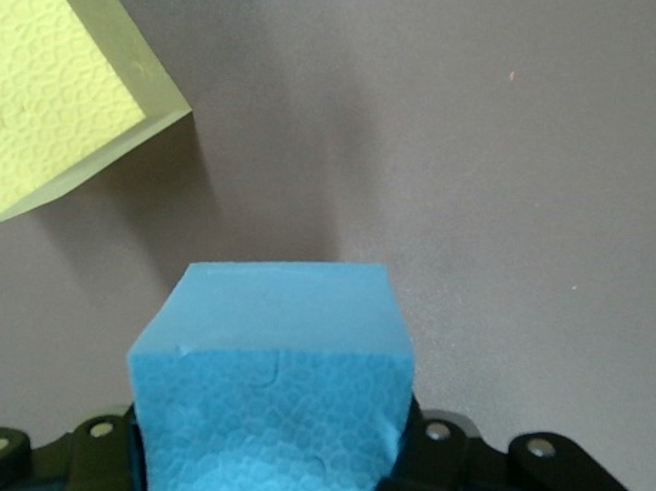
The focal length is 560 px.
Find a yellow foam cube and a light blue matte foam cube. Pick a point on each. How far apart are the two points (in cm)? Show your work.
Yellow foam cube: pixel (9, 78), depth: about 14.2 cm
Light blue matte foam cube: pixel (271, 370), depth: about 11.1 cm
Gap across the image: about 9.6 cm
Depth gap = 14.2 - 11.1 = 3.1 cm
Straight-line distance = sqrt(gap across the image^2 + depth gap^2) = sqrt(9.6^2 + 3.1^2) = 10.1 cm
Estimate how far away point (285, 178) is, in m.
0.211
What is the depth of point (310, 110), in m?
0.207
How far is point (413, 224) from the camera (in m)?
0.216
